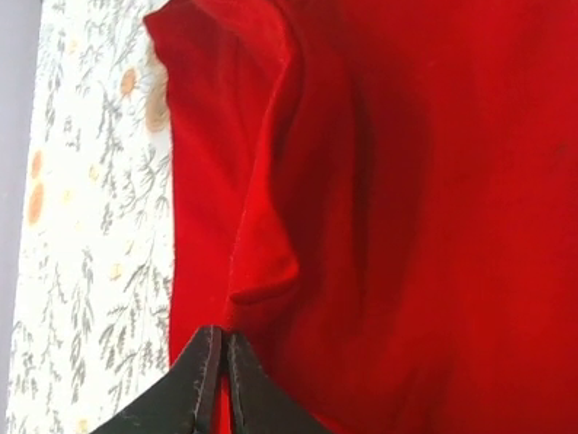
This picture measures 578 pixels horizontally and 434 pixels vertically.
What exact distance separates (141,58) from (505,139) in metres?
0.270

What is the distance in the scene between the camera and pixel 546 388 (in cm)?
14.4

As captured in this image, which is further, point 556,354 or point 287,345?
point 287,345

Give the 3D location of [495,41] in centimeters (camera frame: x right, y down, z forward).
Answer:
(5.9, -5.0, 17.6)

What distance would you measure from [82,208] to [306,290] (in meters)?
0.269

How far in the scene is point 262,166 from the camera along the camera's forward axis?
6.81 inches

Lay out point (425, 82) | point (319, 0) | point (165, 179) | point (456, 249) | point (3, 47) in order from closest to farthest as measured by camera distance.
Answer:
1. point (456, 249)
2. point (425, 82)
3. point (319, 0)
4. point (165, 179)
5. point (3, 47)

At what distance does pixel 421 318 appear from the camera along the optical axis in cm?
16.9

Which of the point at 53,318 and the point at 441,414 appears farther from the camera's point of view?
the point at 53,318

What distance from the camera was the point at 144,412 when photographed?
0.085 m

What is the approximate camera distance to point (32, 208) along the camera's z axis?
0.472 m

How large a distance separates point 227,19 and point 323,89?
0.170ft

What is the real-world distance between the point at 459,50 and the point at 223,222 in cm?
12.0

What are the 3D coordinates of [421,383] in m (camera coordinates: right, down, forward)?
(0.037, 0.047, 0.163)

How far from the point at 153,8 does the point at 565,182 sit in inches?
11.77

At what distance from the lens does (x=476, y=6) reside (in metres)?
0.184

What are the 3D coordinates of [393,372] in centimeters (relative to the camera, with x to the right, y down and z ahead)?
(3.1, 4.6, 16.8)

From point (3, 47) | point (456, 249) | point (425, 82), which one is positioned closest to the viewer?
point (456, 249)

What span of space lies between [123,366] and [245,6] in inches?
8.06

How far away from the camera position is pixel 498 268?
159mm

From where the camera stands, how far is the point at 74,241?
39.6cm

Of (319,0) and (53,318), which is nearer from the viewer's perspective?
(319,0)

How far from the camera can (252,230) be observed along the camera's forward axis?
162 millimetres
